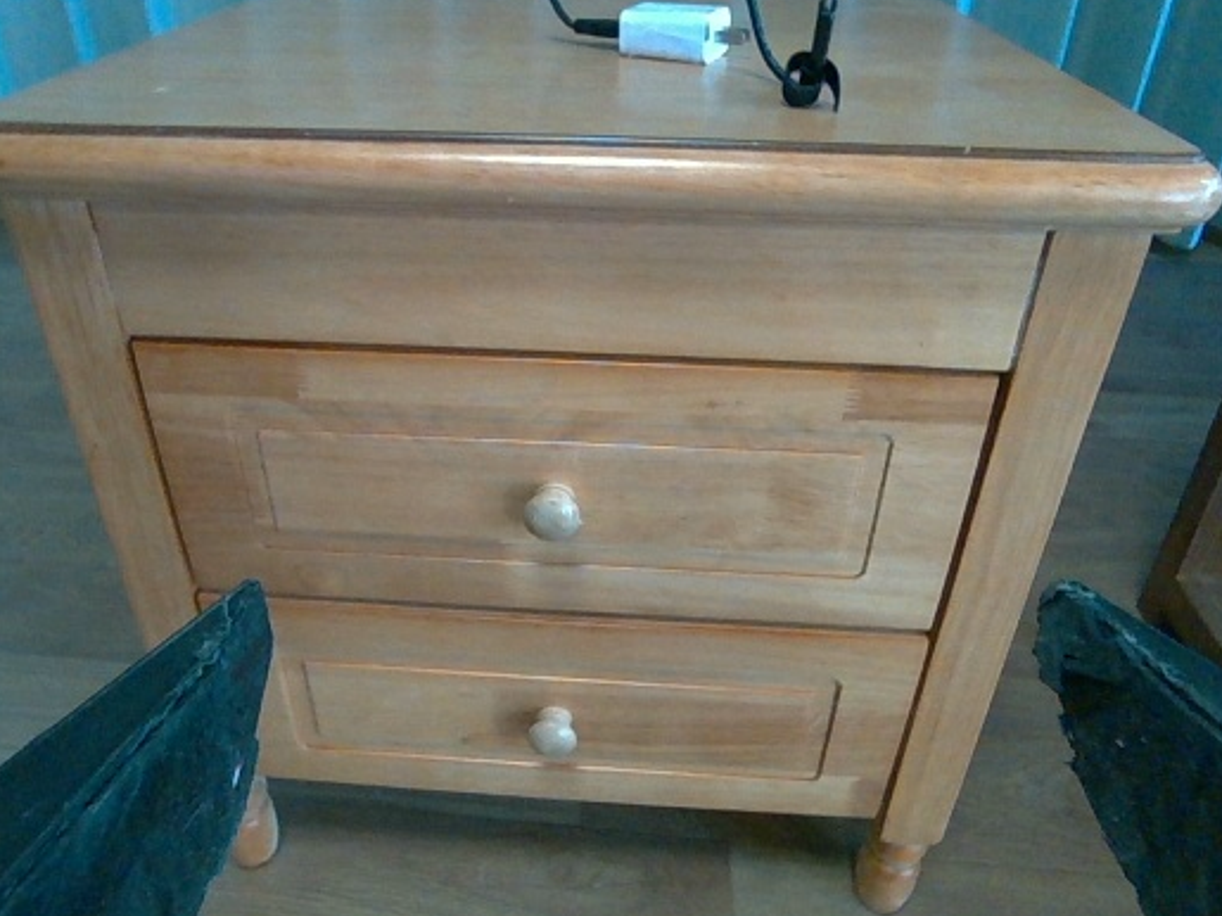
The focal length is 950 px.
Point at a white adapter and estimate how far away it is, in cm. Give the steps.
Location: (675, 34)
Opposite edges: (618, 33), (729, 33)
Size in the image = 729 - 618 = 111 px
Real size: about 5.4 cm
Distance = focal length * real size / size in the image = 950 * 5.4 / 111 = 46.2 cm
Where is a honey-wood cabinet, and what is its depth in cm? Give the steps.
Location: (65, 312)
Opposite edges: (19, 259), (1063, 492)
Size in the image = sqrt((1063 - 19)^2 + (492 - 259)^2) = 1070 px
Real size: about 45.4 cm
Distance = focal length * real size / size in the image = 950 * 45.4 / 1070 = 40.3 cm
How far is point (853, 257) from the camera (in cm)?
35.7
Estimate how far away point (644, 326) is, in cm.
38.1
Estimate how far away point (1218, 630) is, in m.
0.73
